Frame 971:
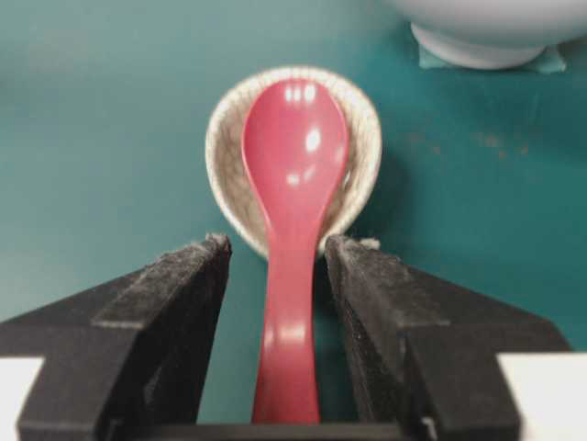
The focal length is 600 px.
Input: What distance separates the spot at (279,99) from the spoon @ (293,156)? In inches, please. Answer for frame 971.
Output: 1.0 inches
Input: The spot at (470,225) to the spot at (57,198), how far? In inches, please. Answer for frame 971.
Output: 6.3 inches
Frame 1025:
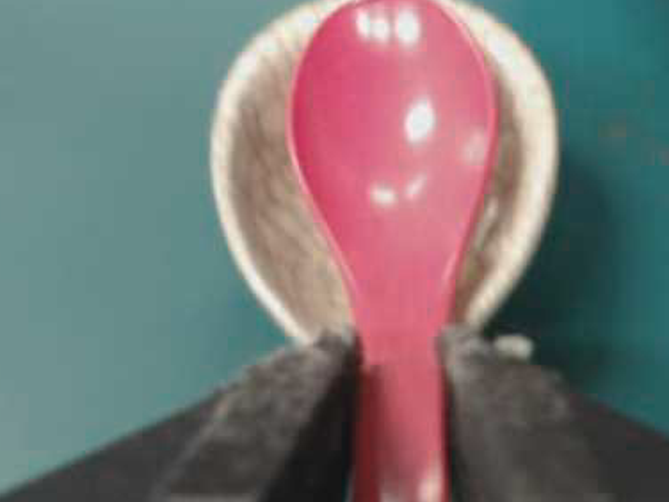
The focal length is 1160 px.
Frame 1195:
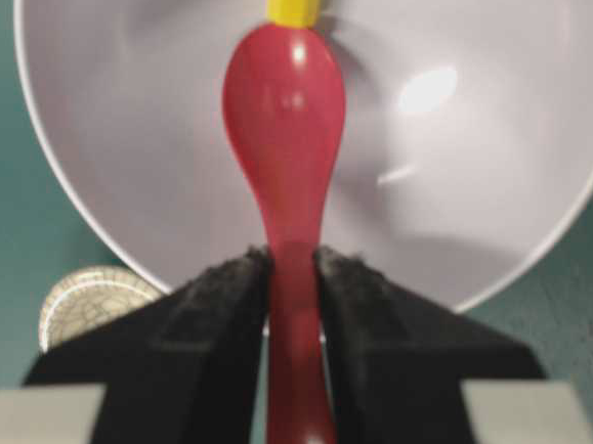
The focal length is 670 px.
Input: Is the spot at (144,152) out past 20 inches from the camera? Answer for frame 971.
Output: No
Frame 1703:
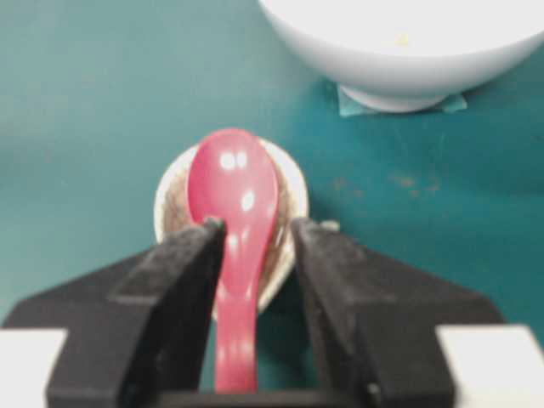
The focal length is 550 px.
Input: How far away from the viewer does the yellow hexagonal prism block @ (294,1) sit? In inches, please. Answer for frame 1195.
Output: 7.6 inches
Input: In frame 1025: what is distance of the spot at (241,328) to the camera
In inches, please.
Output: 8.8 inches
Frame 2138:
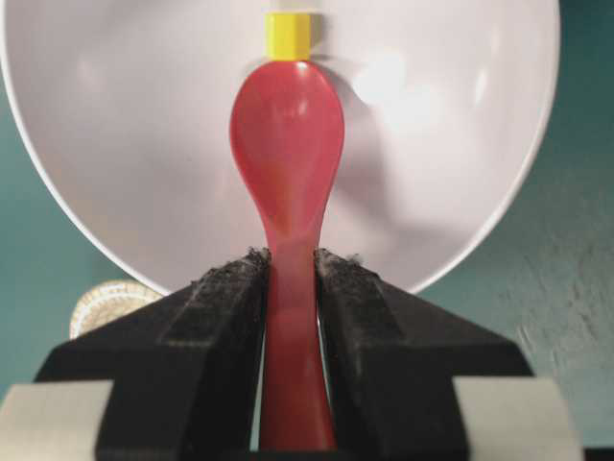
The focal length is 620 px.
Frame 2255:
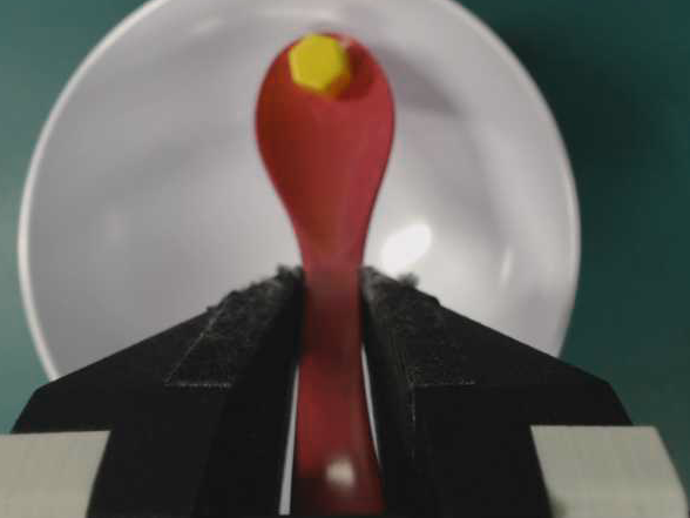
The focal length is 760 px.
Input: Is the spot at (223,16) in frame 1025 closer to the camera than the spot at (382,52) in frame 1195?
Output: No
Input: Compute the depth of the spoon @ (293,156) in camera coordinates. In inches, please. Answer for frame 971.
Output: 8.5 inches
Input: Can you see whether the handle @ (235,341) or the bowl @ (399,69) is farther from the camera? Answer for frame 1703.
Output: The bowl
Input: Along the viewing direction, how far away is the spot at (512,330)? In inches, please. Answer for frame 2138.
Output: 10.0 inches
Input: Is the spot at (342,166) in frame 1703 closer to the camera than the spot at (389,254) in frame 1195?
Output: No
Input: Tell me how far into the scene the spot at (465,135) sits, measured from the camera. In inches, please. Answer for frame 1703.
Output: 11.2 inches
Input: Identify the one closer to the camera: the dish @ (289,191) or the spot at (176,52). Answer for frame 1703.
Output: The dish @ (289,191)
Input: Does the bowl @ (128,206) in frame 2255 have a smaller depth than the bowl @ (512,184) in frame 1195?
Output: No
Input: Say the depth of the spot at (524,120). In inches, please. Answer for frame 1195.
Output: 7.5 inches
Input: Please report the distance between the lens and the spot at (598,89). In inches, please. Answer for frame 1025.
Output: 10.2 inches
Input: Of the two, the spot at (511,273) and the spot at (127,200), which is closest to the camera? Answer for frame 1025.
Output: The spot at (511,273)
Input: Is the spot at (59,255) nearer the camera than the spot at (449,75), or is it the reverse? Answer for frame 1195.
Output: The spot at (449,75)
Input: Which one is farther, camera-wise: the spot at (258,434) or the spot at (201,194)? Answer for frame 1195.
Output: The spot at (258,434)
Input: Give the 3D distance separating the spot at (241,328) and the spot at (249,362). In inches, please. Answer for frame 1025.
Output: 0.3 inches
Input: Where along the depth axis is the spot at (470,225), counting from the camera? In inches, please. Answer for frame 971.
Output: 8.8 inches
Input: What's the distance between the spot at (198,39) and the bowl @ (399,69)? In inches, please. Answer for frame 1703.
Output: 6.5 inches
